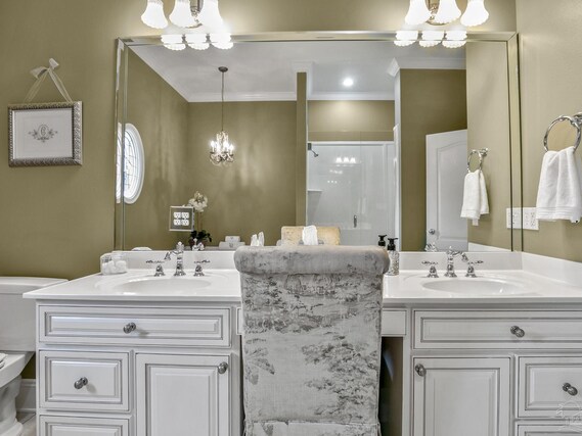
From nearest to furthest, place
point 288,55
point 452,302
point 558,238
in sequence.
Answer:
point 452,302 → point 558,238 → point 288,55

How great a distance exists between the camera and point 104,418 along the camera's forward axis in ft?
4.26

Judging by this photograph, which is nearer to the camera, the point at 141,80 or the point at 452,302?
the point at 452,302

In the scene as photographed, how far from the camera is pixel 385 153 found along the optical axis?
1.84 m

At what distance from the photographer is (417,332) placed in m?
1.26

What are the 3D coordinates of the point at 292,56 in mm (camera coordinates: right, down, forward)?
(4, -904, 1869)

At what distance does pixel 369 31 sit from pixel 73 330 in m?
2.02

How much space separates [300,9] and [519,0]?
1.20 meters

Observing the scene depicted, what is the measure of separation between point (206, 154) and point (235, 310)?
976 millimetres

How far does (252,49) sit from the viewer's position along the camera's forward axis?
1.87 metres

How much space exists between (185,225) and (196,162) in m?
0.36

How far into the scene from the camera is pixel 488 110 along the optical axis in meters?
1.85

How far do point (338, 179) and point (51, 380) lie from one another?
1.56 m

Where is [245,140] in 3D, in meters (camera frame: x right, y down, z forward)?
(-0.26, -0.44, 1.88)

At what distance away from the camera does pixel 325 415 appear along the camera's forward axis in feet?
3.32

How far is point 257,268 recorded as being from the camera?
2.94 ft

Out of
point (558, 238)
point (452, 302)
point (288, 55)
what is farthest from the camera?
point (288, 55)

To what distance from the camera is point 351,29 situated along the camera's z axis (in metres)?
1.87

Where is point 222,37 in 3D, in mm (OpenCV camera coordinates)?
(-384, -1011, 1860)

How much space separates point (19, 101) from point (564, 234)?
296 centimetres

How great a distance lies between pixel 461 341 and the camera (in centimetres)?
125

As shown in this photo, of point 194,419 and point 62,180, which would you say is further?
point 62,180

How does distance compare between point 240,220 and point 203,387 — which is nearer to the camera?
point 203,387
